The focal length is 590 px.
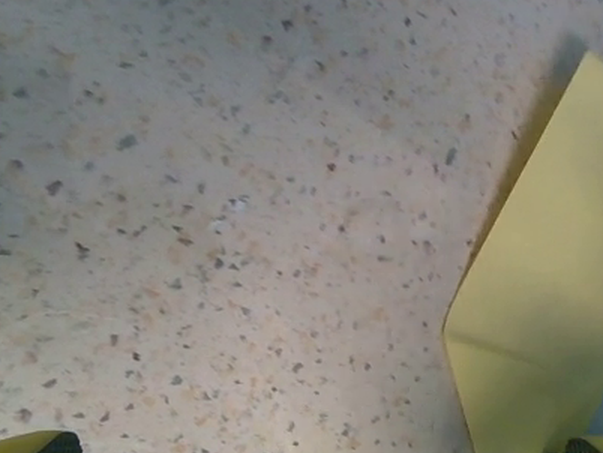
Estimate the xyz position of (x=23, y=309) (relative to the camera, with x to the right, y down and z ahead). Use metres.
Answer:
(-0.062, 0.019, 0.131)

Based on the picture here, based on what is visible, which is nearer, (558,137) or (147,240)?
(147,240)

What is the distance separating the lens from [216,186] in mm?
146

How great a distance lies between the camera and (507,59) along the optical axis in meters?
0.181

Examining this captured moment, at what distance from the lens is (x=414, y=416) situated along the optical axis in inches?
7.47

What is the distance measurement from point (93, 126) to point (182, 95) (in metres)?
0.022

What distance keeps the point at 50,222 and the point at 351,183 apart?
78 mm

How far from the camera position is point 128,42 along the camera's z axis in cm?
13.2

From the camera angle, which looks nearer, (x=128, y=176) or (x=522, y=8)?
(x=128, y=176)

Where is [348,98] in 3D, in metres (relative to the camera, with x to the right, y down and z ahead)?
(0.013, -0.034, 0.159)

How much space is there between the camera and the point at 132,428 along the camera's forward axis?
14.7 cm

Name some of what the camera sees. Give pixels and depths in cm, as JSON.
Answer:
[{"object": "paper", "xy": [579, 285], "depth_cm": 21.5}]

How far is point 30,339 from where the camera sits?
0.436ft

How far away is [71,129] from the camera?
0.425 ft

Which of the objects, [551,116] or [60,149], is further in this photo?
[551,116]

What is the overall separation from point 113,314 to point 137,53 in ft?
0.200

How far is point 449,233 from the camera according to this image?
18.3 cm

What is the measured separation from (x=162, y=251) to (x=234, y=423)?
54 mm
